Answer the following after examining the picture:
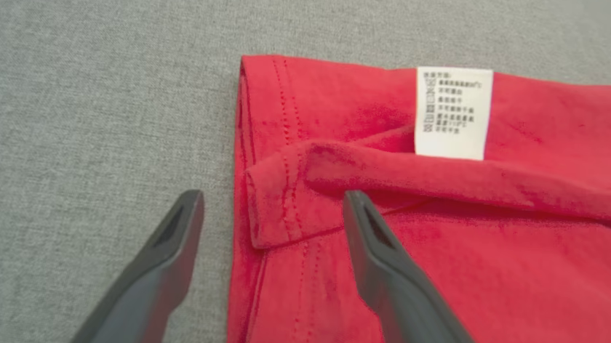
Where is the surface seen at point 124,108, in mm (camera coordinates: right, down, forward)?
(-73, -26, 136)

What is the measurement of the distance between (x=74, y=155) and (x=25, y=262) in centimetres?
4.1

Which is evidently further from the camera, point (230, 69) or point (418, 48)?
point (418, 48)

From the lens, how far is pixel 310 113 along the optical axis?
151 millimetres

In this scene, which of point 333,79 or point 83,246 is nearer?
point 83,246

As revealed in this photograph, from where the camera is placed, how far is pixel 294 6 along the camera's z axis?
0.199 m

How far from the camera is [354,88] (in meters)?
0.163

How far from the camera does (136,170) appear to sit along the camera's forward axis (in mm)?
124

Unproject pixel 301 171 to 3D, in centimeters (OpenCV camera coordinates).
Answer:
(-0.2, 0.0, 13.0)

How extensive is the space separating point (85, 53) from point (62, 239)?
0.086 metres

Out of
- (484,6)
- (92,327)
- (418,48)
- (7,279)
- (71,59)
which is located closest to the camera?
(92,327)

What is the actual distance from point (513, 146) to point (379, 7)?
0.115 meters

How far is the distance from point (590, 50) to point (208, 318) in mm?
308

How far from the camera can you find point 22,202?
10.8 centimetres

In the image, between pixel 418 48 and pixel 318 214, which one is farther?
pixel 418 48

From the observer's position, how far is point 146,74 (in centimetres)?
14.7

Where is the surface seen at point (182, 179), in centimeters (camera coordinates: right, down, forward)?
(-4.6, 0.3, 12.8)

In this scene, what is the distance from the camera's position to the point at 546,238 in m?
0.153

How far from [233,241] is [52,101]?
3.60 inches

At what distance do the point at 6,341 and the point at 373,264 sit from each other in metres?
0.106

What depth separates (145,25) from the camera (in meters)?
0.162

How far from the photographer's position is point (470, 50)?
0.736 ft

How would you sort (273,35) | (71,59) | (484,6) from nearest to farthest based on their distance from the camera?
(71,59) → (273,35) → (484,6)
